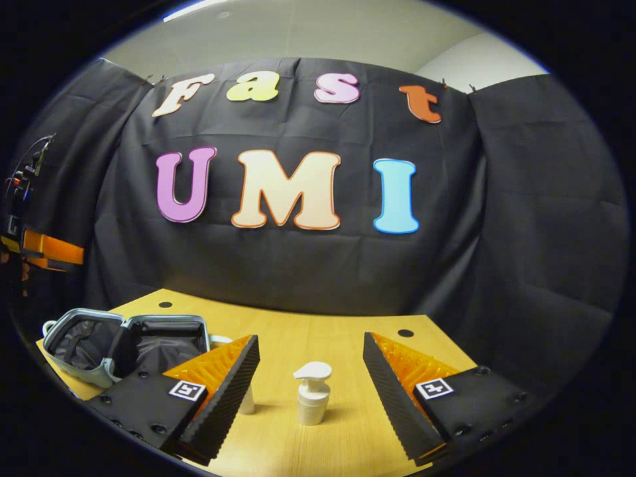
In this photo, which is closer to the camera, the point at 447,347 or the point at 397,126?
the point at 447,347

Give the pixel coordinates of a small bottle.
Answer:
[246, 399]

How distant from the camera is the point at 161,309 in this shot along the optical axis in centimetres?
57.8

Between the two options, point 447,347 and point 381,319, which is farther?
point 381,319

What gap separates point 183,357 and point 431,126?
1.303 metres

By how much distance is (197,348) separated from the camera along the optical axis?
0.388 metres

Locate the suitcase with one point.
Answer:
(128, 344)

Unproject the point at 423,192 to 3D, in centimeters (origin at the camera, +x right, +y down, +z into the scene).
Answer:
(40.6, -20.3, 72.7)

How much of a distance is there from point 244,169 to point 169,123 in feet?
1.682

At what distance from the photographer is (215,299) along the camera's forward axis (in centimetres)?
74.0

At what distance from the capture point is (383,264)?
0.718m

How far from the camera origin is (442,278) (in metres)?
0.743

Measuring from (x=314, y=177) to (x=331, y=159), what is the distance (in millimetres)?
102

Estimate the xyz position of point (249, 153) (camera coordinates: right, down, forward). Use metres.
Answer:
(-0.250, -0.356, 0.693)

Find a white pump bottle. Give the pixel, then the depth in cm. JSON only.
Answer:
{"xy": [313, 392], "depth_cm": 21.9}

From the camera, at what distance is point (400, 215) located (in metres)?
0.715

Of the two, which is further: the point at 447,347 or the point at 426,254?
the point at 426,254

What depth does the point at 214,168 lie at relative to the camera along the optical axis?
0.671m

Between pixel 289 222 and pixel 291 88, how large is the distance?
70.4 cm

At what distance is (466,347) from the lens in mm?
625
